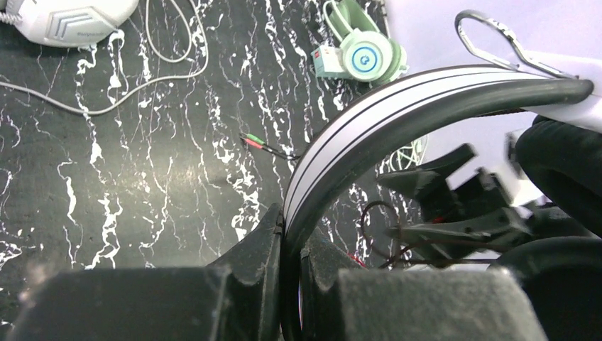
(1) Is the camera more than 500 millimeters away from point (430, 21)? Yes or no?
Solution: yes
(2) From where this photo was taken, how far away is point (422, 290) in millimetres?
Solution: 32
(3) I'm wondering how far point (394, 189) is from point (422, 290). Give it in millimetres.
Solution: 399
(4) Depth to point (89, 177), please. Give it in millimetres.
Solution: 415
